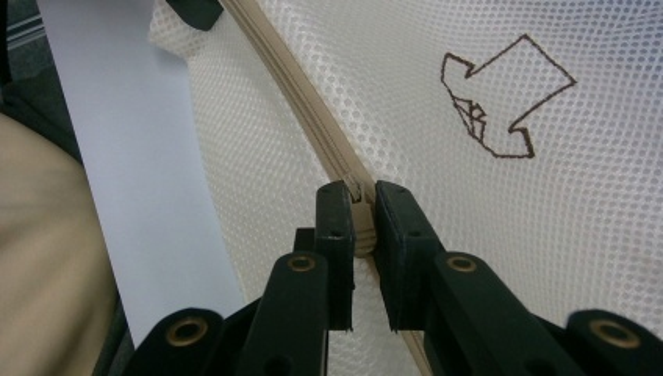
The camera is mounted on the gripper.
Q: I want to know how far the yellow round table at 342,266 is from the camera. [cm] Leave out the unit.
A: not in frame
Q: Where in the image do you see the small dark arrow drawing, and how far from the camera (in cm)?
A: 501,102, 15.9 centimeters
